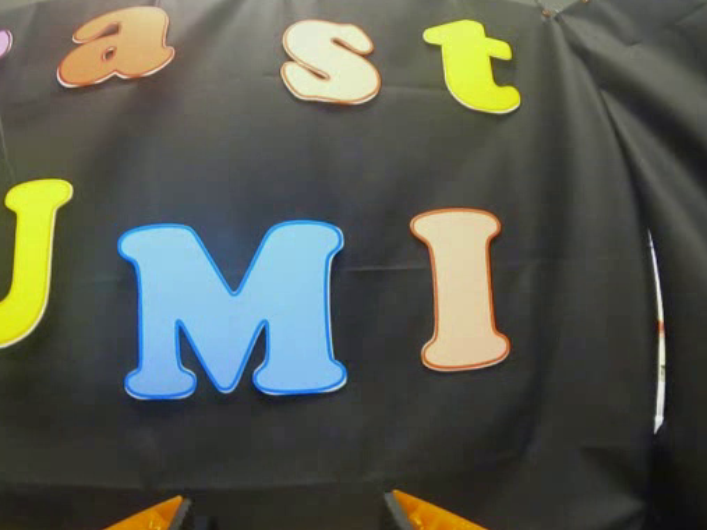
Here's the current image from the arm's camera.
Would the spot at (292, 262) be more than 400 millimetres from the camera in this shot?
Yes
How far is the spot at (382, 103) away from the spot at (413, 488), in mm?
~748 millimetres
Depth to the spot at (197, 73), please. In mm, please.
~696 millimetres
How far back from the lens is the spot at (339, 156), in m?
~0.721 metres
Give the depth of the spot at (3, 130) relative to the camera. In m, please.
~0.586 metres
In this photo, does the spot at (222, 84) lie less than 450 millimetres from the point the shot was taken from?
No
